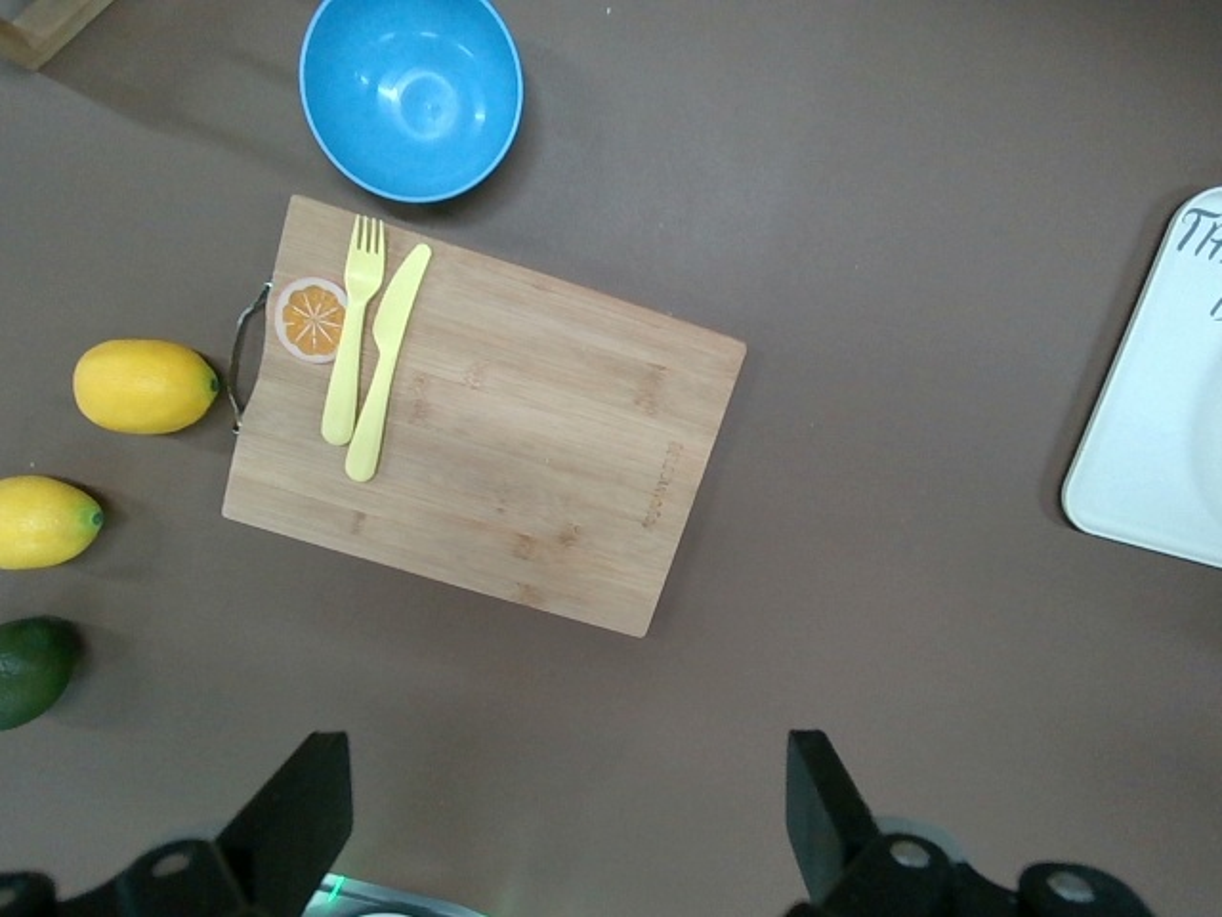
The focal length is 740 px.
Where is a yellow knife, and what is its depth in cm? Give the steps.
Position in the image: (392, 316)
Opposite edges: (353, 480), (412, 248)
Apparent span = √((412 − 353)² + (480 − 248)²) = 239 px
Real span ≈ 16.8 cm
Distance from the camera = focal length × real span ÷ apparent span = 740 × 16.8 ÷ 239 = 52.0 cm
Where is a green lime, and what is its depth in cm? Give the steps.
Position in the image: (41, 648)
Opposite edges: (41, 618), (41, 713)
Apparent span = 713 − 618 = 95 px
Real span ≈ 6.8 cm
Distance from the camera = focal length × real span ÷ apparent span = 740 × 6.8 ÷ 95 = 53.0 cm
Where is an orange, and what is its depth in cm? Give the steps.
Position in the image: (312, 304)
Opposite edges: (299, 357), (318, 277)
Apparent span = √((318 − 299)² + (357 − 277)²) = 82 px
Real span ≈ 5.6 cm
Distance from the camera = focal length × real span ÷ apparent span = 740 × 5.6 ÷ 82 = 50.5 cm
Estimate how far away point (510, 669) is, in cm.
57.9
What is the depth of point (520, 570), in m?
0.553
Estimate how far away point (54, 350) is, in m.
0.516
